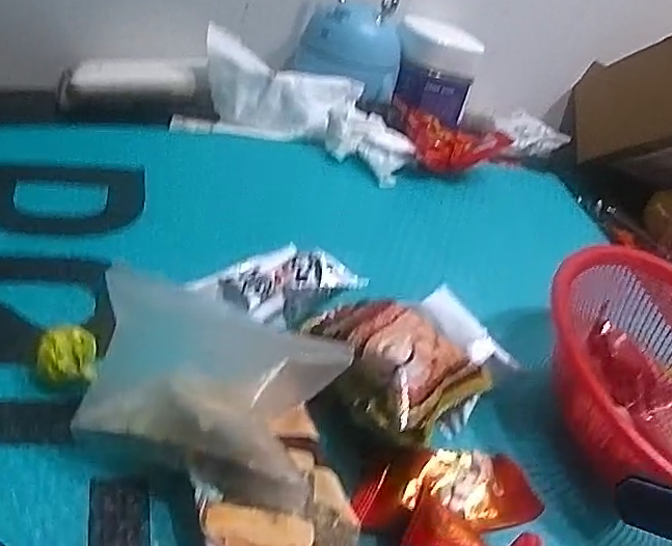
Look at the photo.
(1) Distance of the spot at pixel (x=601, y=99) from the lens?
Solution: approximately 58.1 cm
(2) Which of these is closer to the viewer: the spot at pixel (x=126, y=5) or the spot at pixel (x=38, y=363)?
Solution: the spot at pixel (x=38, y=363)
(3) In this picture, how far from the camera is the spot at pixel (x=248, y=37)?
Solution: approximately 53.2 cm
